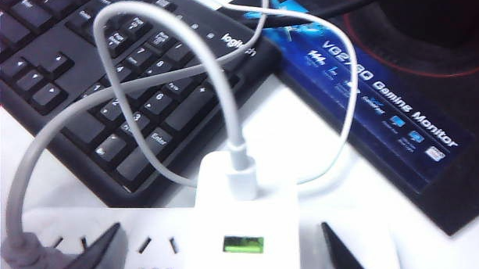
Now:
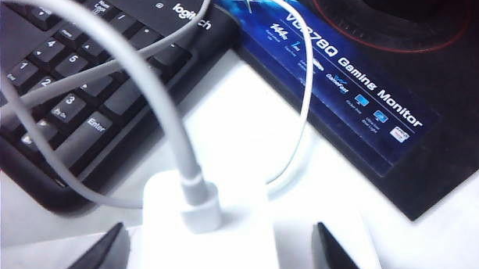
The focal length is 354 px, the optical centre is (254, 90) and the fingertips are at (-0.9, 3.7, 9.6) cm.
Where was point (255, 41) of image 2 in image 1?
[295, 66]
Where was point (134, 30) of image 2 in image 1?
[189, 57]
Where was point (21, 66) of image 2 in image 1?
[94, 88]
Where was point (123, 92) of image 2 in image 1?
[181, 111]
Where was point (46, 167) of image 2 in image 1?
[116, 175]
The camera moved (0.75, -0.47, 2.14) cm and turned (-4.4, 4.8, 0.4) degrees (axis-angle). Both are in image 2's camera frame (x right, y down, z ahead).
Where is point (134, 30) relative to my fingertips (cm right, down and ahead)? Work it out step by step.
In image 1: (189, 57)
Lens distortion: small
With the camera's turn undone = (189, 57) rotated by (4.4, -4.8, -0.4) degrees = (157, 29)
Disparity in x = 157 - 134 = 23 px
Pixels from centre = 157 - 254 = -97 px
Depth = (focal length * move right - pixels from centre * move ahead) / disparity = (354 * 0.75 - (-97) * 2.14) / 23 = (265.5 - (-207.58)) / 23 = 473.08 / 23 = 20.6 cm
Right of the camera = (x - centre x) * depth / focal length = (134 - 254) * 20.6 / 354 = -7.0 cm
Down from the camera = (y - centre y) * depth / focal length = (30 - 90) * 20.6 / 354 = -3.5 cm
Offset = (right, down, depth) - fingertips = (-7.0, -3.5, 20.6) - (-0.9, 3.7, 9.6) = (-6.1, -7.2, 11.0) cm
Would the fingertips close on that exact spot? no
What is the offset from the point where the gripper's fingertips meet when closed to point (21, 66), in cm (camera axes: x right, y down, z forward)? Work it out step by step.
In image 1: (94, 88)
Lens distortion: small
With the camera's turn undone = (94, 88) rotated by (4.4, -4.8, -0.4) degrees = (56, 61)
Disparity in x = 56 - 21 = 35 px
Pixels from centre = 56 - 254 = -198 px
Depth = (focal length * move right - pixels from centre * move ahead) / disparity = (354 * 0.75 - (-198) * 2.14) / 35 = (265.5 - (-423.72)) / 35 = 689.22 / 35 = 19.7 cm
Right of the camera = (x - centre x) * depth / focal length = (21 - 254) * 19.7 / 354 = -13.0 cm
Down from the camera = (y - centre y) * depth / focal length = (66 - 90) * 19.7 / 354 = -1.3 cm
Offset = (right, down, depth) - fingertips = (-13.0, -1.3, 19.7) - (-0.9, 3.7, 9.6) = (-12.1, -5.0, 10.1) cm
Would the fingertips close on that exact spot? no
